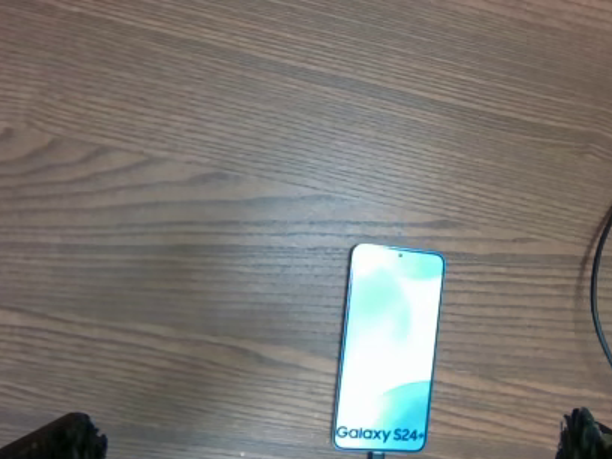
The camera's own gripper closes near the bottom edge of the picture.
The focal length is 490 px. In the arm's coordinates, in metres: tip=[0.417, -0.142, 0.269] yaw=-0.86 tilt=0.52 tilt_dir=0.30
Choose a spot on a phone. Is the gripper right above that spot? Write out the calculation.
Phone: pixel (397, 275)
Spot straight below the gripper: (252, 319)
Error right in the image ≈ 0.109 m
Error up in the image ≈ 0.033 m
Image right, in the arm's axes = (cos(yaw), sin(yaw)) = (cos(-0.86), sin(-0.86)) = (0.652, -0.758)
Image up, in the arm's axes = (-sin(yaw), cos(yaw)) = (0.758, 0.652)
Move = error right × image right + error up × image up = 0.109 × (0.652, -0.758) + 0.033 × (0.758, 0.652) = (0.096, -0.061) m
Target = tip + move = (0.417, -0.142) + (0.096, -0.061) = (0.513, -0.203) m
Length of the move = √(0.096² + (-0.061)²) = 0.114 m
Lined up (within 0.02 m)? 0.114 ≥ 0.02, so no
